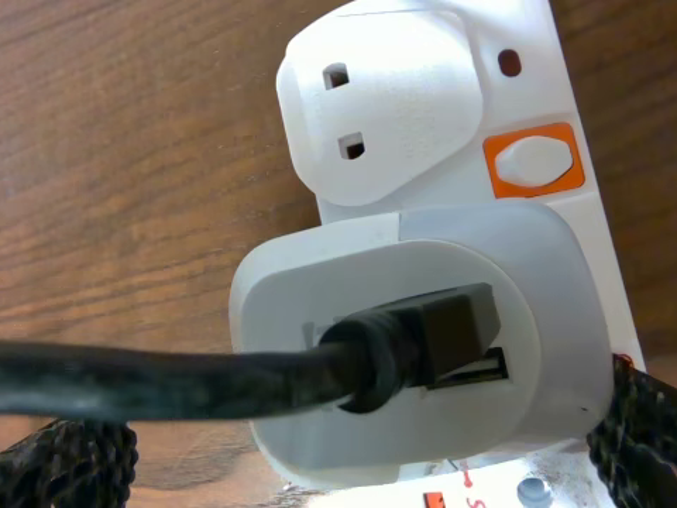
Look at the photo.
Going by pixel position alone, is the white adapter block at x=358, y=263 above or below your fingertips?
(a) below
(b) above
(b) above

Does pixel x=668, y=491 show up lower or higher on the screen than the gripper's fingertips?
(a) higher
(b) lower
(b) lower

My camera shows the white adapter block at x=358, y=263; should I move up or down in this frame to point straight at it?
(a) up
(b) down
(a) up

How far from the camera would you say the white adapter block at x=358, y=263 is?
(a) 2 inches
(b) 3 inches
(b) 3 inches

